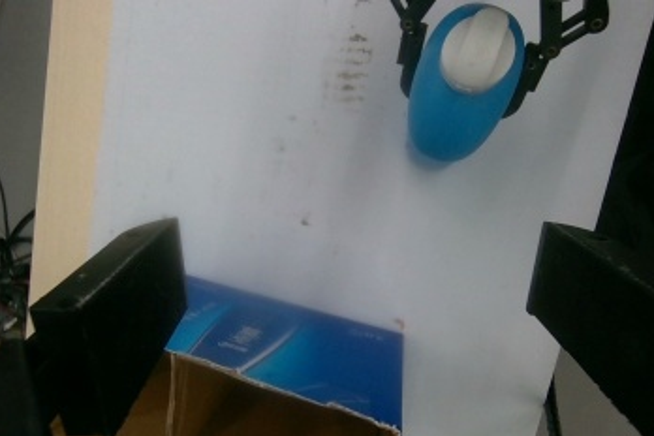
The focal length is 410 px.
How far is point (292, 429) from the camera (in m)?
0.376
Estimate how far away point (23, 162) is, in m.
1.218
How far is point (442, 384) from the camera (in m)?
0.395
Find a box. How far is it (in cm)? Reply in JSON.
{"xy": [286, 371], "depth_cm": 27.8}
